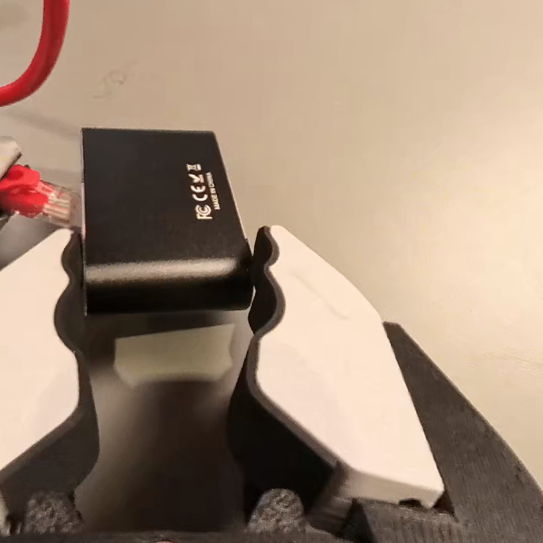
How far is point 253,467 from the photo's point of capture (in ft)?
0.25

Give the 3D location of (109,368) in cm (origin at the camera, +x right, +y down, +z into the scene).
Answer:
(-6.1, 3.6, 15.6)

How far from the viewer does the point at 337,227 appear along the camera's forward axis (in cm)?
17.7

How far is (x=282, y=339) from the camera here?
0.09 metres

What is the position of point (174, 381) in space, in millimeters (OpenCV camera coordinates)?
(-36, 39, 156)

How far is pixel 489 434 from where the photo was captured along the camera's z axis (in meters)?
0.08

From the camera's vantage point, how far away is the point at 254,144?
189 mm

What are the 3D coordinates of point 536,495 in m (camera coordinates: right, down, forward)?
(0.034, 0.030, 0.072)

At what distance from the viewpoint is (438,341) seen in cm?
16.4

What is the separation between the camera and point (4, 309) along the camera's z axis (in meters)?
0.08

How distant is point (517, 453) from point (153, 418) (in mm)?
112

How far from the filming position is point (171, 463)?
147mm

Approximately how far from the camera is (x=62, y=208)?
0.14 meters
